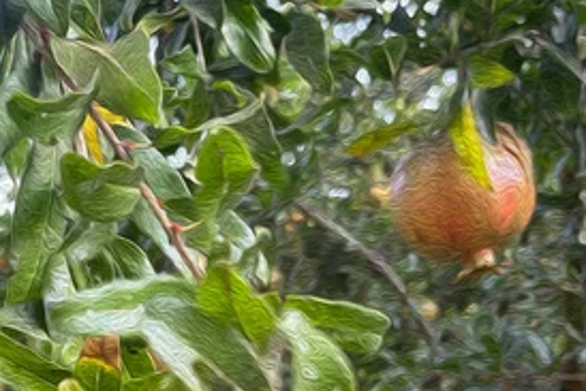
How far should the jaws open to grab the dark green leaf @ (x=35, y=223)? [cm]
Roughly 1.6 cm
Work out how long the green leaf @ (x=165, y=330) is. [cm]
Roughly 6.1 cm
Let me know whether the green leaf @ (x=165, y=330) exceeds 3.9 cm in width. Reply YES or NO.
NO
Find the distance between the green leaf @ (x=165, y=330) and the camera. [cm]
Roughly 62.2 cm
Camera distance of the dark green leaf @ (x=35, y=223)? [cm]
Roughly 69.2 cm
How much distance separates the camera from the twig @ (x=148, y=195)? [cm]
Roughly 66.1 cm
